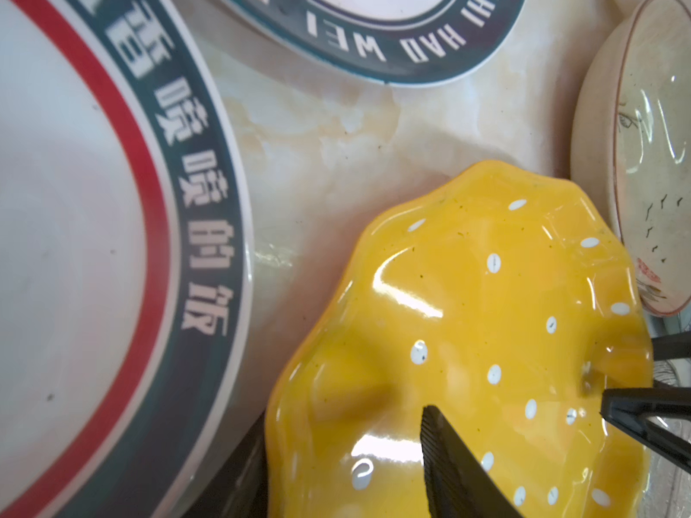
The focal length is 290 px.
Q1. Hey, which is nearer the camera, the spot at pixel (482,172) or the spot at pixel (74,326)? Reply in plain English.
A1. Checking the spot at pixel (482,172) against the spot at pixel (74,326), the one with less depth is the spot at pixel (74,326).

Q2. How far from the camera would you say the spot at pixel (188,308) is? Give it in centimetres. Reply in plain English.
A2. From where the picture was taken, the spot at pixel (188,308) is about 7.7 centimeters away.

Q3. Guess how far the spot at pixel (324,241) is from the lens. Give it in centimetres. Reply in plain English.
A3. The spot at pixel (324,241) sits 10.2 centimeters from the camera.

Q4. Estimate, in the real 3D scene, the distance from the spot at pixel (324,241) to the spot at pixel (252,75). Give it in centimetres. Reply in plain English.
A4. The spot at pixel (252,75) lies at a distance from the spot at pixel (324,241) of about 5.3 centimeters.

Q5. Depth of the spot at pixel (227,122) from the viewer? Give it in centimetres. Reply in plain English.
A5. Seen from the camera, the spot at pixel (227,122) lies at a depth of 7.1 centimeters.

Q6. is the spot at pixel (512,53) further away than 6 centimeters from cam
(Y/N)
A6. Y

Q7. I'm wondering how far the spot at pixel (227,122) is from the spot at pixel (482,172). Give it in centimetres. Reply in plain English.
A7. From the spot at pixel (482,172) to the spot at pixel (227,122) it is 9.0 centimeters.

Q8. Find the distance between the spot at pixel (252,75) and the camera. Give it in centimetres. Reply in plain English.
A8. Relative to the camera, the spot at pixel (252,75) sits at a depth of 8.9 centimeters.

